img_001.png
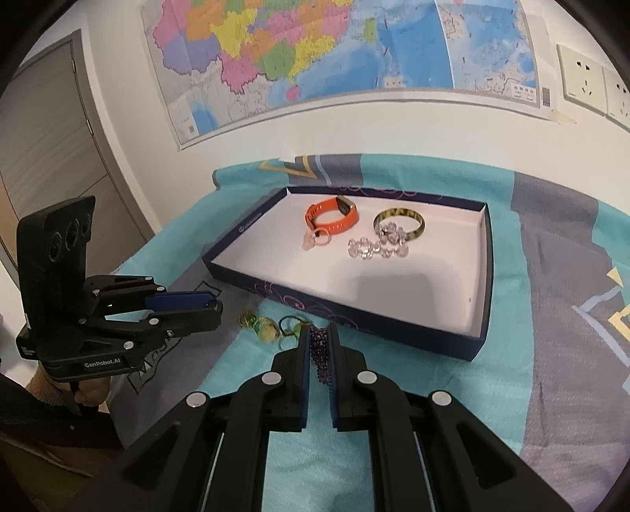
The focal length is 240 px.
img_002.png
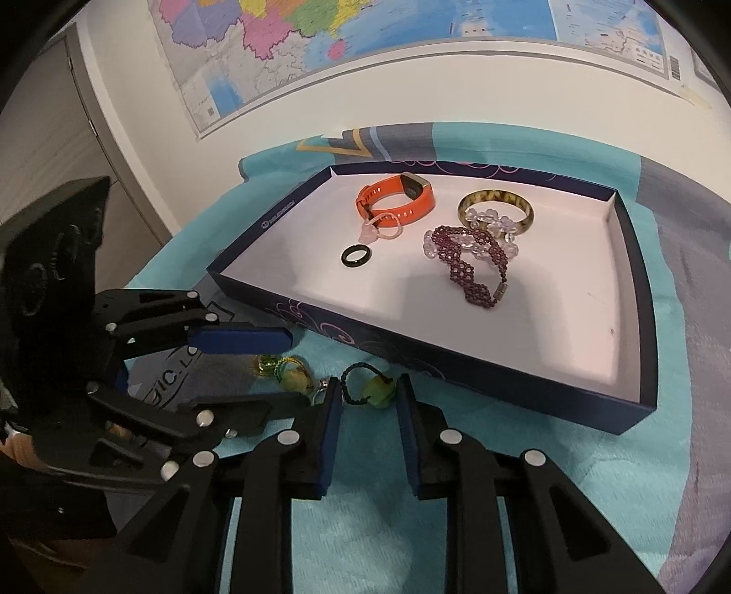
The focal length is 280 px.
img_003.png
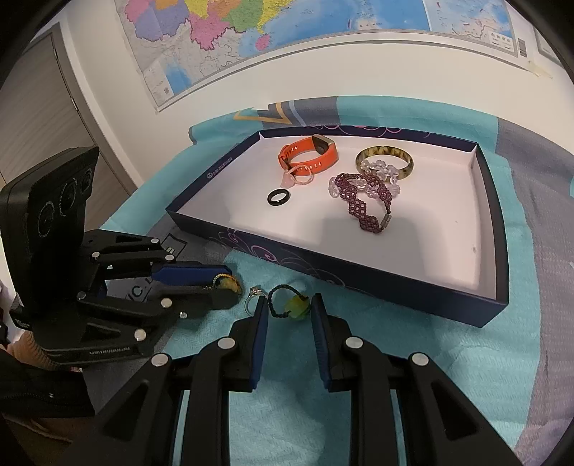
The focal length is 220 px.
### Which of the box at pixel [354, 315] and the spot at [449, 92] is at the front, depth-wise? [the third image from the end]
the box at pixel [354, 315]

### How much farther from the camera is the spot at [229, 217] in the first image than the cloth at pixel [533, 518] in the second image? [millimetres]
364mm

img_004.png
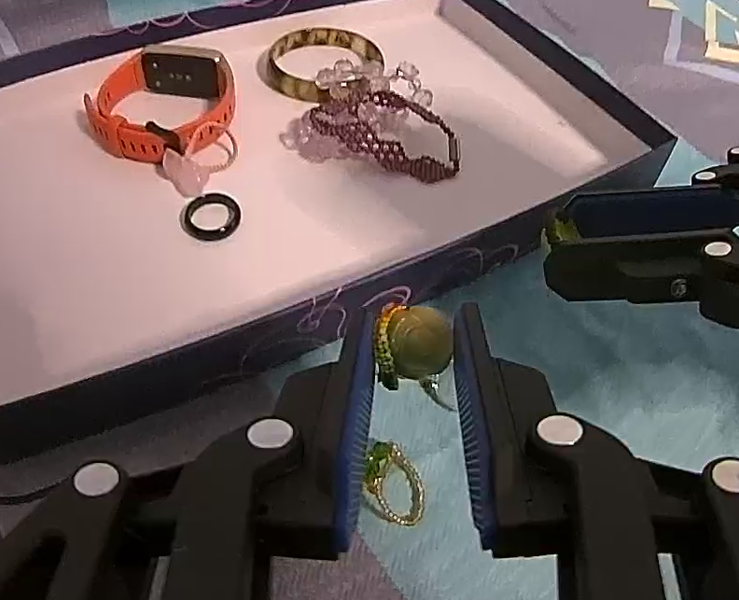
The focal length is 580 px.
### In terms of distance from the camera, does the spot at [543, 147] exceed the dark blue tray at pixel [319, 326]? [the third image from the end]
yes

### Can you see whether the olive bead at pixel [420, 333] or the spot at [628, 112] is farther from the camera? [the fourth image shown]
the spot at [628, 112]

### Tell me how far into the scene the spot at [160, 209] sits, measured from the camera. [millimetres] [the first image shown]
1079mm

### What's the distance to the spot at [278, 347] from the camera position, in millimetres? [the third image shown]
121mm

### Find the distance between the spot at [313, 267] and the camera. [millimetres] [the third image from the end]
212mm

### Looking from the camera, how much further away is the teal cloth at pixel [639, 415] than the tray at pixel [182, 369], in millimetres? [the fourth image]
26mm

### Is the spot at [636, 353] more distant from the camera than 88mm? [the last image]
yes

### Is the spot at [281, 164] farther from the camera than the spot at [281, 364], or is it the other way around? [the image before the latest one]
the spot at [281, 164]

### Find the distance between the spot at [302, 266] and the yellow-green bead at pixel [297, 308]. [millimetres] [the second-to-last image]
28mm

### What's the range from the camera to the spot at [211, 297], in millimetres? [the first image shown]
182mm

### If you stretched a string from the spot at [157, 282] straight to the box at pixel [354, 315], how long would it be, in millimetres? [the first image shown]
314mm

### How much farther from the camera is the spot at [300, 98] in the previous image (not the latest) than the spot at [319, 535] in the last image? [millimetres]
255mm

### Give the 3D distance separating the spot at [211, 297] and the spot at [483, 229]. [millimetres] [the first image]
283mm

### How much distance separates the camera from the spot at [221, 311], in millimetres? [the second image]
215mm

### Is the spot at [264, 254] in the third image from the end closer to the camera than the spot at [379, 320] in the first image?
no

